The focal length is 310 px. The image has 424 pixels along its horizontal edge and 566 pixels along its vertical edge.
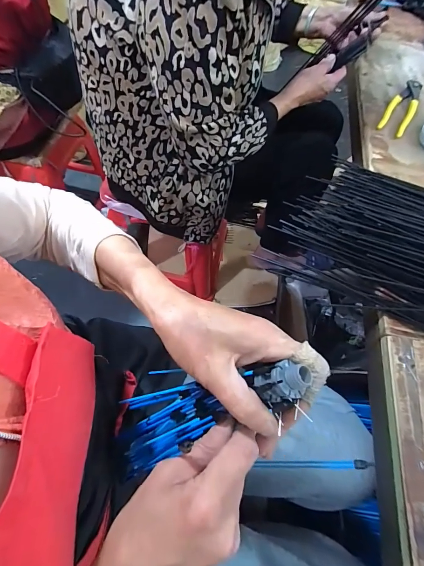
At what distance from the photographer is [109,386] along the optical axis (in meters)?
0.414

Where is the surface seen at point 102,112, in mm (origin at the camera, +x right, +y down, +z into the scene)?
(-215, -331, 583)

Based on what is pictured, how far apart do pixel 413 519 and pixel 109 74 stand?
709 millimetres

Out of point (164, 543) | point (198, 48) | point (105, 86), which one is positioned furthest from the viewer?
point (105, 86)

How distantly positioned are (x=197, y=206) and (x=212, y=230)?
105 mm

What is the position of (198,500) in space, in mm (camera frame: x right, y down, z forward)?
(-10, 132, 196)

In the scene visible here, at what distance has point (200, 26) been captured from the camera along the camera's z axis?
1.302 feet

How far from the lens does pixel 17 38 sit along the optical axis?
0.592 meters

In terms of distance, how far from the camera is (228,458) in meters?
0.213

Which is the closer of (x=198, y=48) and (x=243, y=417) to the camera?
(x=243, y=417)

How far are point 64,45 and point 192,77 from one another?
0.474m

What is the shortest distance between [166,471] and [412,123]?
65.6 centimetres

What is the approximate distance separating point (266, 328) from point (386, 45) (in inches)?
30.50

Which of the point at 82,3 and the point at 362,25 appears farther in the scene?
the point at 362,25

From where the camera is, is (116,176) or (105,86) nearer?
(105,86)

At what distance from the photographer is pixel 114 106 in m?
0.560

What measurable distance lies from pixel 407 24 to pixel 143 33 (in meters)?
0.654

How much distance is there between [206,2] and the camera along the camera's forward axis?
1.246 ft

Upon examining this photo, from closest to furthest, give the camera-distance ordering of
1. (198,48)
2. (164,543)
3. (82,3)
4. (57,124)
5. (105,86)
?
(164,543)
(198,48)
(82,3)
(105,86)
(57,124)

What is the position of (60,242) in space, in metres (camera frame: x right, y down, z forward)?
(-0.169, -0.045, 0.336)

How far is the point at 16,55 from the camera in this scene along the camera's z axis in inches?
23.88

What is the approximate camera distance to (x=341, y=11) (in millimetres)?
628

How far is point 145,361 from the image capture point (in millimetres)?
437
